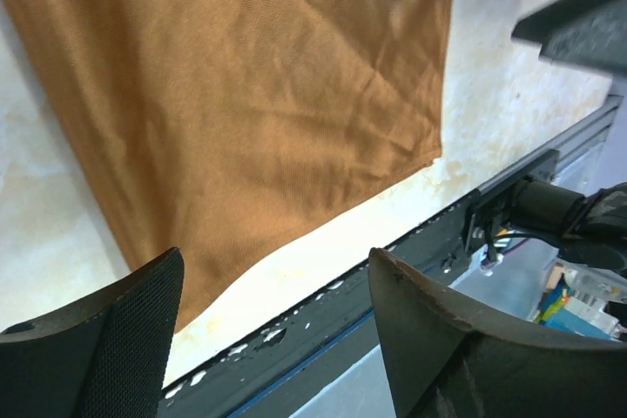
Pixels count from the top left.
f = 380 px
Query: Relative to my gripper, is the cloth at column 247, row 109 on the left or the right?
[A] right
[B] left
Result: [B] left
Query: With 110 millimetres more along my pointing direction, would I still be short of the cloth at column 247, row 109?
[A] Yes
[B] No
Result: [B] No
